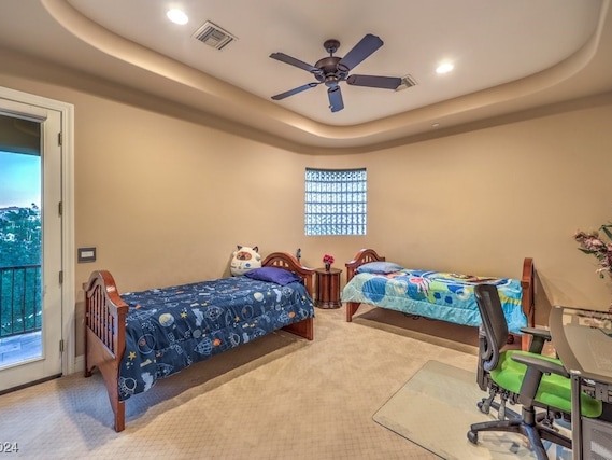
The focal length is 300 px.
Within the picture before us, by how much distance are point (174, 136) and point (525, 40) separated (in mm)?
3501

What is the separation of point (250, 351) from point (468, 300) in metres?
2.38

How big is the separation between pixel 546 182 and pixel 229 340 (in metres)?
3.96

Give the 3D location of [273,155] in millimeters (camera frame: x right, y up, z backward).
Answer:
(-503, 1140, -4598)

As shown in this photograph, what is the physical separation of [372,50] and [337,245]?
344cm

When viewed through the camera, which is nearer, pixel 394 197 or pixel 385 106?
pixel 385 106

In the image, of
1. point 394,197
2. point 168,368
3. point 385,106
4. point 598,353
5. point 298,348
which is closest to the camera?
point 598,353

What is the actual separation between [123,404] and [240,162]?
3010 millimetres

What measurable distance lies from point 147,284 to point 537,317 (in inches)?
178

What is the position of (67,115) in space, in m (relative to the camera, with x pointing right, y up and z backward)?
(-2.10, 1.00, -2.59)

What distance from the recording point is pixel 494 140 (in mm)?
3951

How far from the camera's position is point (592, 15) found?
7.35ft

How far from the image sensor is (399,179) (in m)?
4.80

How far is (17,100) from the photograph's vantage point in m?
2.35

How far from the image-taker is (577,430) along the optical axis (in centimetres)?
131

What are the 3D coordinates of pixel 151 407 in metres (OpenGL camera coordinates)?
(-1.15, -1.32, -2.20)

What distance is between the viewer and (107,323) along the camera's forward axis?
2.18m

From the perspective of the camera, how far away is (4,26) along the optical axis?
6.89 ft

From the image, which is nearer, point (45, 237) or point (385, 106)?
point (45, 237)

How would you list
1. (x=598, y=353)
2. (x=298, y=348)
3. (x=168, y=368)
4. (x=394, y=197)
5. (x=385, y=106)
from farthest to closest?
1. (x=394, y=197)
2. (x=385, y=106)
3. (x=298, y=348)
4. (x=168, y=368)
5. (x=598, y=353)

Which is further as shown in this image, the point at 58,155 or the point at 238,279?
the point at 238,279

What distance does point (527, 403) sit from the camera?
1561mm

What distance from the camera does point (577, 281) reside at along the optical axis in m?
3.38
